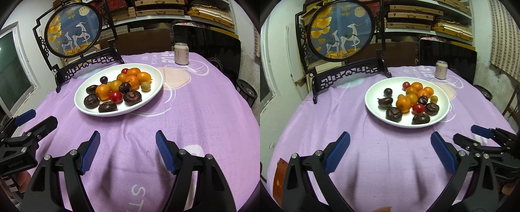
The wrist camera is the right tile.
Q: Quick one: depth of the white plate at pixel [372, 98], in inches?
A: ~12.2 inches
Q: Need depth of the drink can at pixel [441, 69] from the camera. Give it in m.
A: ~0.435 meters
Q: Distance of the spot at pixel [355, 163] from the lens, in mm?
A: ~162 millimeters
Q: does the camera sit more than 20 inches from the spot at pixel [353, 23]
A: no
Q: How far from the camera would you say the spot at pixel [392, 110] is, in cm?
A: ~24.3 centimeters
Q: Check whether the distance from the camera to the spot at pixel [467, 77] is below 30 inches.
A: no
